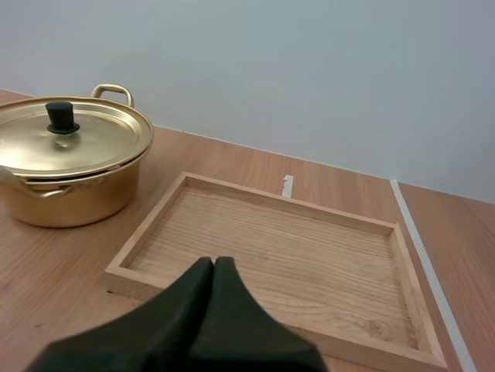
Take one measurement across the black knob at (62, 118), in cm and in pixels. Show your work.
Physical size ≈ 3.0 cm
Edge pixels: (61, 101), (63, 133)
Size in the image = √((63 - 61)² + (133 - 101)²) = 32 px
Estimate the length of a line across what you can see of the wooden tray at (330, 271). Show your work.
Physical size ≈ 26.0 cm
Edge pixels: (136, 230), (425, 307)
Size in the image = √((425 - 136)² + (307 - 230)²) = 299 px
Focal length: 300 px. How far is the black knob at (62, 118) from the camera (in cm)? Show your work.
Distance from the camera = focal length × physical size / size in the image = 300 × 3.0 / 32 = 28.1 cm
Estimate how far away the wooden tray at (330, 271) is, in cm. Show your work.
Distance from the camera = focal length × physical size / size in the image = 300 × 26.0 / 299 = 26.1 cm
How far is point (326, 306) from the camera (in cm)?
25.5
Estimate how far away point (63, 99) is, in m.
0.352
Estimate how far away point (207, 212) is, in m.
0.330
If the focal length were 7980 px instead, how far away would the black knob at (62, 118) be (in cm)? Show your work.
Distance from the camera = focal length × physical size / size in the image = 7980 × 3.0 / 32 = 748.1 cm
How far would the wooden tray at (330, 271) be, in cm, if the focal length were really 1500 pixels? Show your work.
Distance from the camera = focal length × physical size / size in the image = 1500 × 26.0 / 299 = 130.4 cm
